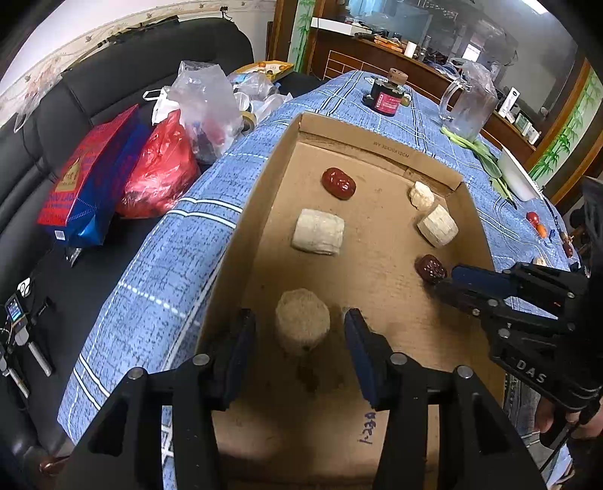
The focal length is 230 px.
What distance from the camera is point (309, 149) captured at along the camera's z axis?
22.6 cm

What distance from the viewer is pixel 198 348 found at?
88 mm

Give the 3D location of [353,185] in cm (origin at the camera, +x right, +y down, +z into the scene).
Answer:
(4.4, -5.7, 18.3)

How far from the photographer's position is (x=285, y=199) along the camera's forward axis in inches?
7.24

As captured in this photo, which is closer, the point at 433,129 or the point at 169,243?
the point at 169,243

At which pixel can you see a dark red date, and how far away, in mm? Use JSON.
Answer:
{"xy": [430, 268], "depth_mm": 161}

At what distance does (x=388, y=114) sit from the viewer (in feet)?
1.11

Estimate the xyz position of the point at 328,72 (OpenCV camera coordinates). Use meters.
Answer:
(0.141, -0.914, 0.904)

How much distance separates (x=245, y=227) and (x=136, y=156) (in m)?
0.52

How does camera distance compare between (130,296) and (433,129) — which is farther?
(433,129)

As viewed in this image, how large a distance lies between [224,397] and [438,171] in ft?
0.90

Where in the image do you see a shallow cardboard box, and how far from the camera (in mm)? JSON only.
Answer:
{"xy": [377, 149], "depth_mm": 217}

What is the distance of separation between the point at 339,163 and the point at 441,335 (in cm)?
18.8

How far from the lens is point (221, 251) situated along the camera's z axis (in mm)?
148

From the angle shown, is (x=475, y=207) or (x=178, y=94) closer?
(x=475, y=207)

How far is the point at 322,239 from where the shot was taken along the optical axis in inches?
5.69

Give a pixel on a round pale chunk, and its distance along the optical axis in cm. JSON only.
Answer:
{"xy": [302, 320], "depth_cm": 11.5}

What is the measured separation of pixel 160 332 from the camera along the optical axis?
0.11m

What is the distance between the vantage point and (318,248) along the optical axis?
0.486 feet

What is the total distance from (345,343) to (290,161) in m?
0.17
